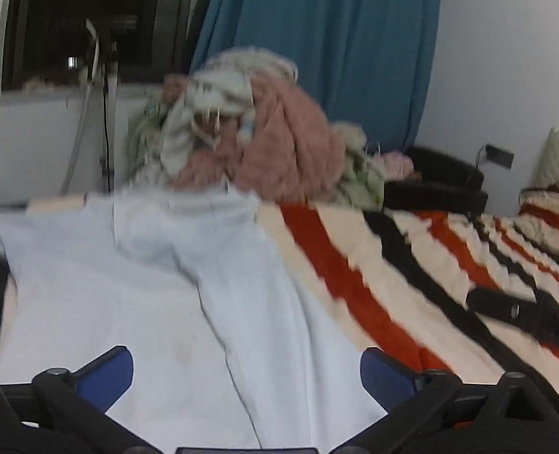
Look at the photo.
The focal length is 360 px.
Query: What's the depth of pixel <481, 22> in this frame?
a. 293 cm
b. 522 cm
c. 929 cm
d. 164 cm
Result: d
Query: For this image, determine the depth of pixel <227, 256>.
a. 267 cm
b. 58 cm
c. 124 cm
Result: b
Query: Is pixel <285, 1> more than 400 cm from where the picture was taken?
a. No
b. Yes
Result: a
Query: Which is at a greater distance from the camera, pixel <507, 177> or pixel <46, 258>?
a. pixel <507, 177>
b. pixel <46, 258>
Result: a
Query: Please compare pixel <458, 129> and pixel <286, 253> and say which is nearer to the camera.
a. pixel <286, 253>
b. pixel <458, 129>
Result: a
